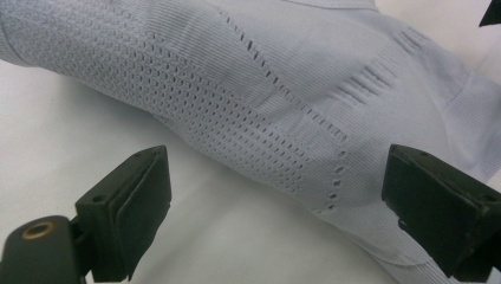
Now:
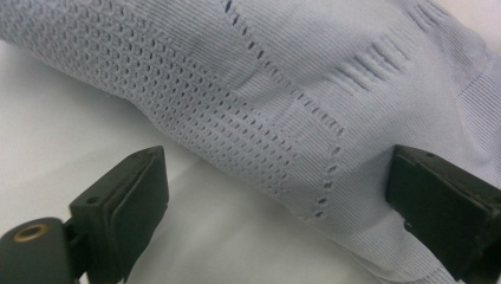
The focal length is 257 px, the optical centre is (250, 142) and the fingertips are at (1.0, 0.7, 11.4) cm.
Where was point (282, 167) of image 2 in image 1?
[297, 170]
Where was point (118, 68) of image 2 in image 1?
[164, 95]
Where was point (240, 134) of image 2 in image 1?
[260, 144]
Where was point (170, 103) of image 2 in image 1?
[203, 121]
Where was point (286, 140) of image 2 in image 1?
[299, 147]
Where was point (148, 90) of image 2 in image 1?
[186, 111]
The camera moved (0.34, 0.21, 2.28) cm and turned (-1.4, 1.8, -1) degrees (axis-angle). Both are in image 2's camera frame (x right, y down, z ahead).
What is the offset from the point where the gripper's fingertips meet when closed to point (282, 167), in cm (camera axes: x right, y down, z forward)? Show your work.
In image 1: (297, 170)
Lens distortion: small
Without the rotation = (297, 170) rotated by (1.4, -1.8, 1) degrees = (288, 164)
Shift in x = 288 - 282 = 6 px, too small to triangulate
Depth ≈ 8.6 cm
Right of the camera = (x - centre x) * depth / focal length = (282 - 250) * 8.6 / 257 = 1.1 cm
Down from the camera = (y - centre y) * depth / focal length = (167 - 142) * 8.6 / 257 = 0.8 cm
Offset = (right, down, depth) - fingertips = (1.1, 0.8, 8.6) - (1.0, 0.7, 11.4) = (0.1, 0.1, -2.8) cm
Between the fingers? maybe
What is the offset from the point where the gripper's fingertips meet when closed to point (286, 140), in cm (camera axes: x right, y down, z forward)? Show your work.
In image 1: (299, 147)
Lens distortion: small
Without the rotation = (299, 147) rotated by (1.4, -1.8, 1) degrees = (291, 141)
Shift in x = 291 - 286 = 5 px, too small to triangulate
Depth ≈ 8.3 cm
Right of the camera = (x - centre x) * depth / focal length = (286 - 250) * 8.3 / 257 = 1.2 cm
Down from the camera = (y - centre y) * depth / focal length = (140 - 142) * 8.3 / 257 = -0.1 cm
Offset = (right, down, depth) - fingertips = (1.2, -0.1, 8.3) - (1.0, 0.7, 11.4) = (0.2, -0.8, -3.1) cm
Between the fingers? maybe
